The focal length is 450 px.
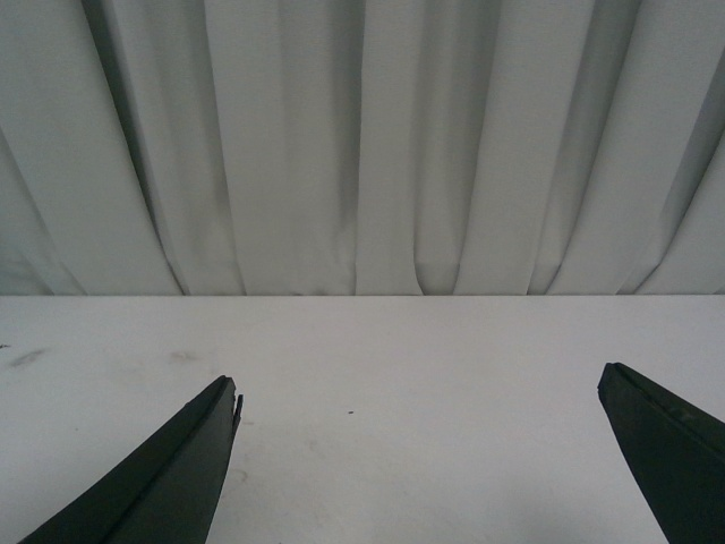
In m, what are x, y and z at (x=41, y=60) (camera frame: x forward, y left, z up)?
(0.411, 0.296, 0.199)

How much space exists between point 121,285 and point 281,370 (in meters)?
0.266

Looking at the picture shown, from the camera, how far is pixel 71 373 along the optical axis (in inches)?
18.88

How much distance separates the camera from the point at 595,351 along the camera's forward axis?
1.641 feet

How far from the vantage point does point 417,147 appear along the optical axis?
459 mm

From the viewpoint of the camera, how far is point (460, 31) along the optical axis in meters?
0.406

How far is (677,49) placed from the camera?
1.280 ft

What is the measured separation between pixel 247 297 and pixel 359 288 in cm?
14.9

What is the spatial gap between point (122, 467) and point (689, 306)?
26.80 inches

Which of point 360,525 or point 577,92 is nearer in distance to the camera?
point 360,525

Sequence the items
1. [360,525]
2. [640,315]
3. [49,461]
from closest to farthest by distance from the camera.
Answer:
[360,525], [49,461], [640,315]

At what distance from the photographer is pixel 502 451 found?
0.389 metres

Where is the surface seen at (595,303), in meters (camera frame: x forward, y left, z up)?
(0.581, -0.301, -0.033)

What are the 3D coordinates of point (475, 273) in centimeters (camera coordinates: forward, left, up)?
(56.2, -14.0, 0.4)

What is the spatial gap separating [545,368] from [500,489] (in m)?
0.163

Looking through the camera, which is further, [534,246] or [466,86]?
[534,246]

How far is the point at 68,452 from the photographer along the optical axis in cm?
39.5

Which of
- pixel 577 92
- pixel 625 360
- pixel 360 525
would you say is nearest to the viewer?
pixel 360 525

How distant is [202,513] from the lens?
8.2 centimetres

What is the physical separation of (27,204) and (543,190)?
57.5cm

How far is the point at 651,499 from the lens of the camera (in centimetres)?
8.5

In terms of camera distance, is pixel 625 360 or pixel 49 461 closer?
pixel 49 461

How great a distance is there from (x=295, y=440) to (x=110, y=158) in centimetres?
34.6
